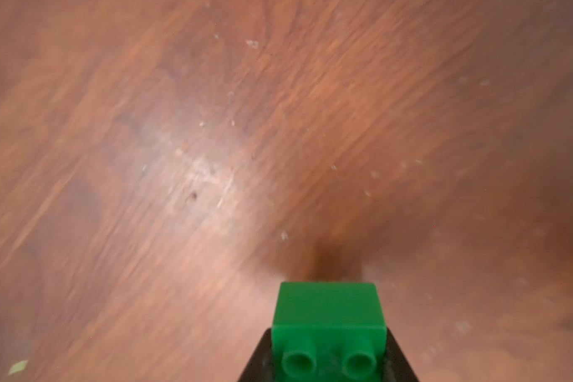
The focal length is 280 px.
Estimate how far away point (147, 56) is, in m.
0.092
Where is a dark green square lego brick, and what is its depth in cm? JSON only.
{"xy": [329, 327], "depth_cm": 8.1}
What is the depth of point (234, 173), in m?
0.105
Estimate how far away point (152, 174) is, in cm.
10.3
